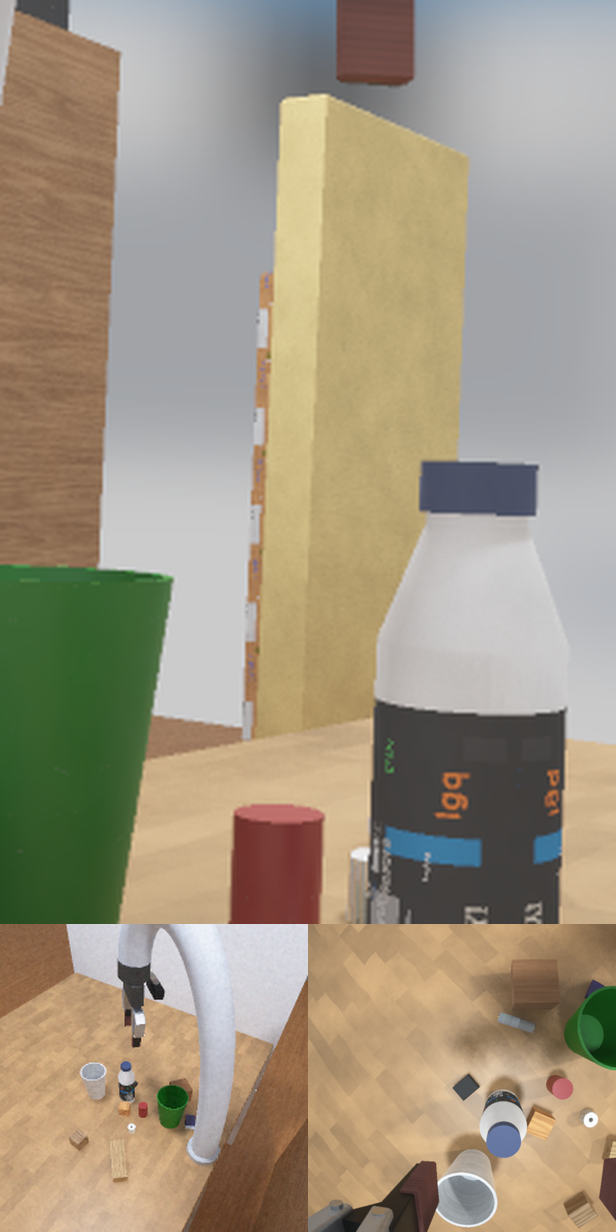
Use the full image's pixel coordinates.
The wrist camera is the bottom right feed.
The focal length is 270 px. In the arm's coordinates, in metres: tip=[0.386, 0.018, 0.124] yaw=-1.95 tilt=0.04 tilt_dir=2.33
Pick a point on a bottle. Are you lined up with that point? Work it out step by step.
Bottle: pixel (502, 1118)
Spot straight below the gripper: (510, 1112)
Gap right in the picture ≈ -0.007 m
Gap up in the picture ≈ -0.003 m
Picture right, in the arm's axes = (cos(yaw), sin(yaw)) = (cos(-1.95), sin(-1.95)) = (-0.370, -0.929)
Picture up, in the arm's axes = (-sin(yaw), cos(yaw)) = (0.929, -0.370)
Move = gap right · picture right + gap up · picture up = -0.007 · (-0.370, -0.929) + (-0.003) · (0.929, -0.370) = (0.000, 0.008) m
Goal = tip + move = (0.386, 0.018) + (0.000, 0.008) = (0.386, 0.026) m
Distance to move = √(0.000² + 0.008²) = 0.008 m
Lined up (within 0.02 m)? 0.008 < 0.02, so yes
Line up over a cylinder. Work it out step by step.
Cylinder: pixel (559, 1087)
Spot straight below the gripper: (510, 1112)
Gap right in the picture ≈ 0.064 m
Gap up in the picture ≈ 0.016 m
Picture right, in the arm's axes = (cos(yaw), sin(yaw)) = (cos(-1.95), sin(-1.95)) = (-0.370, -0.929)
Picture up, in the arm's axes = (-sin(yaw), cos(yaw)) = (0.929, -0.370)
Move = gap right · picture right + gap up · picture up = 0.064 · (-0.370, -0.929) + 0.016 · (0.929, -0.370) = (-0.009, -0.065) m
Goal = tip + move = (0.386, 0.018) + (-0.009, -0.065) = (0.377, -0.047) m
Distance to move = √((-0.009)² + (-0.065)²) = 0.066 m
Already lined up (within 0.02 m)? 0.066 ≥ 0.02, so no
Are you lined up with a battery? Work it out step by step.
Battery: pixel (516, 1022)
Spot straight below the gripper: (510, 1112)
Gap right in the picture ≈ 0.011 m
Gap up in the picture ≈ 0.098 m
Picture right, in the arm's axes = (cos(yaw), sin(yaw)) = (cos(-1.95), sin(-1.95)) = (-0.370, -0.929)
Picture up, in the arm's axes = (-sin(yaw), cos(yaw)) = (0.929, -0.370)
Move = gap right · picture right + gap up · picture up = 0.011 · (-0.370, -0.929) + 0.098 · (0.929, -0.370) = (0.087, -0.046) m
Goal = tip + move = (0.386, 0.018) + (0.087, -0.046) = (0.473, -0.028) m
Distance to move = √(0.087² + (-0.046)²) = 0.098 m
Lined up (within 0.02 m)? 0.098 ≥ 0.02, so no
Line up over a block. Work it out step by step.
Block: pixel (466, 1087)
Spot straight below the gripper: (510, 1112)
Gap right in the picture ≈ -0.056 m
Gap up in the picture ≈ 0.011 m
Picture right, in the arm's axes = (cos(yaw), sin(yaw)) = (cos(-1.95), sin(-1.95)) = (-0.370, -0.929)
Picture up, in the arm's axes = (-sin(yaw), cos(yaw)) = (0.929, -0.370)
Move = gap right · picture right + gap up · picture up = -0.056 · (-0.370, -0.929) + 0.011 · (0.929, -0.370) = (0.031, 0.048) m
Goal = tip + move = (0.386, 0.018) + (0.031, 0.048) = (0.417, 0.066) m
Distance to move = √(0.031² + 0.048²) = 0.057 m
Already lined up (within 0.02 m)? 0.057 ≥ 0.02, so no
